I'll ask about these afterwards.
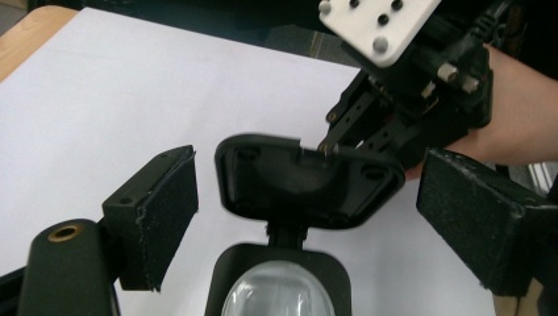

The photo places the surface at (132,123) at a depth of 11.2 inches.
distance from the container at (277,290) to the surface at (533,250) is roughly 4.3 inches
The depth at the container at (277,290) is 5.7 inches.
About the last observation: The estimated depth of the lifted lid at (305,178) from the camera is 4.4 inches.
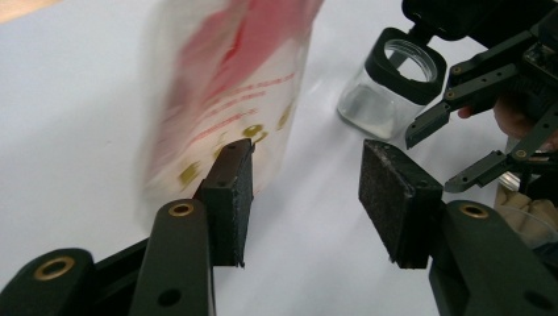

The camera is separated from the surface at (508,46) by 8.4 inches.
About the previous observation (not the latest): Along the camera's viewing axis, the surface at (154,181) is 3.0 inches out.
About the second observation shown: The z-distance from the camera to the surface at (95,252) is 7.9 inches.
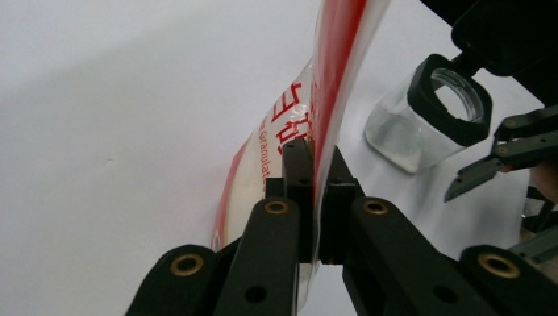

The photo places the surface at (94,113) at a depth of 8.3 inches.
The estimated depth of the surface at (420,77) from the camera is 9.3 inches.
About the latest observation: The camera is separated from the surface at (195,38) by 10.8 inches.
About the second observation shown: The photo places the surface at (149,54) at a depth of 11.6 inches.
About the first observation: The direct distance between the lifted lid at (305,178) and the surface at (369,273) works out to 6.3 inches.
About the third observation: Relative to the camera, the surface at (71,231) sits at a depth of 7.0 inches.
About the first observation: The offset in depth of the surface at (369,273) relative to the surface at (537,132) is 2.8 inches.
